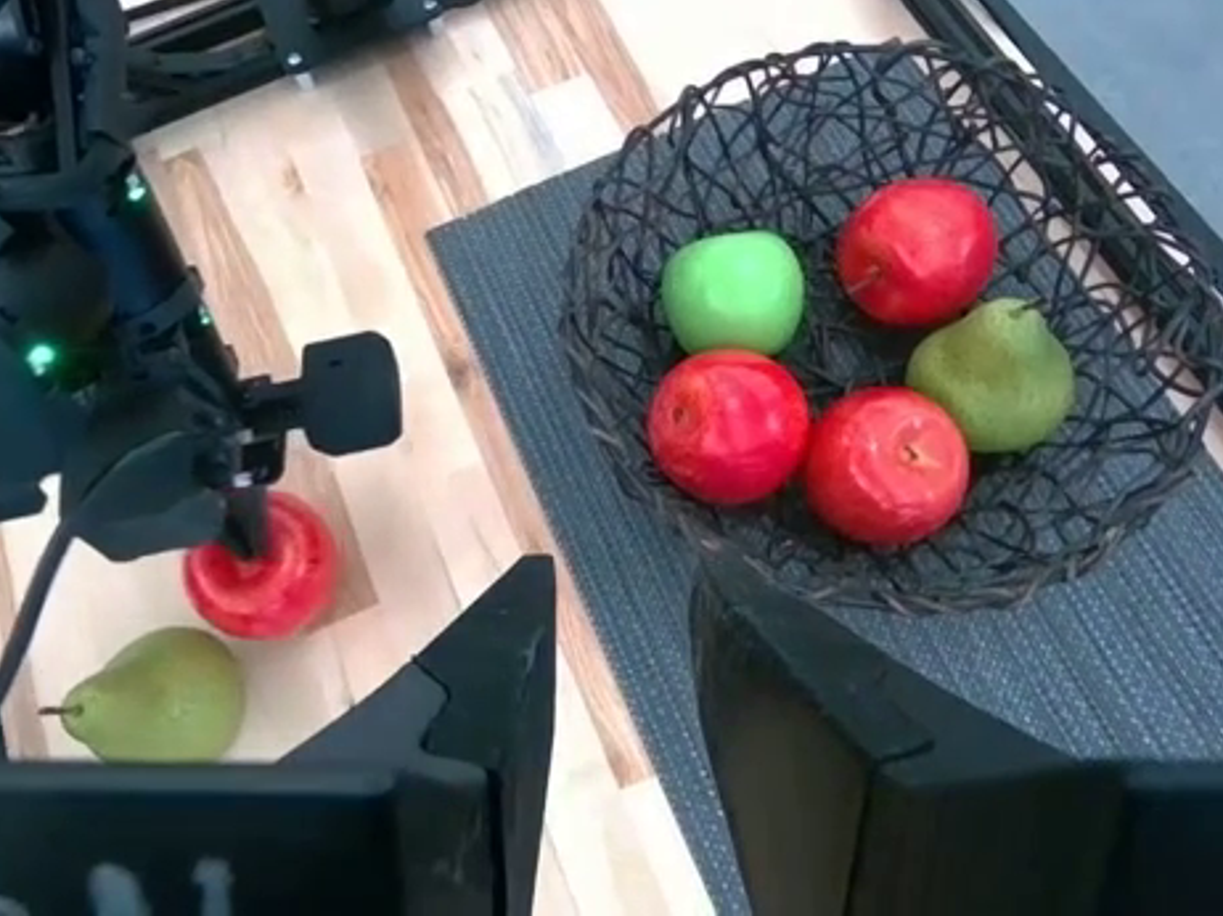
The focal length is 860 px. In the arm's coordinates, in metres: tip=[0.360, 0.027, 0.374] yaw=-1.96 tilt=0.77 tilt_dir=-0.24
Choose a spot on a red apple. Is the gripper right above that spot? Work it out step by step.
Red apple: at (729, 403)
Where the gripper would land: (664, 759)
Gap right in the image ≈ 0.041 m
Gap up in the image ≈ 0.163 m
Image right, in the arm's axes = (cos(yaw), sin(yaw)) = (cos(-1.96), sin(-1.96)) = (-0.379, -0.925)
Image up, in the arm's axes = (-sin(yaw), cos(yaw)) = (0.925, -0.379)
Move = gap right × image right + gap up × image up = 0.041 × (-0.379, -0.925) + 0.163 × (0.925, -0.379) = (0.135, -0.100) m
Goal = tip + move = (0.360, 0.027) + (0.135, -0.100) = (0.495, -0.073) m
Distance to move = √(0.135² + (-0.100)²) = 0.168 m
Lined up (within 0.02 m)? 0.168 ≥ 0.02, so no
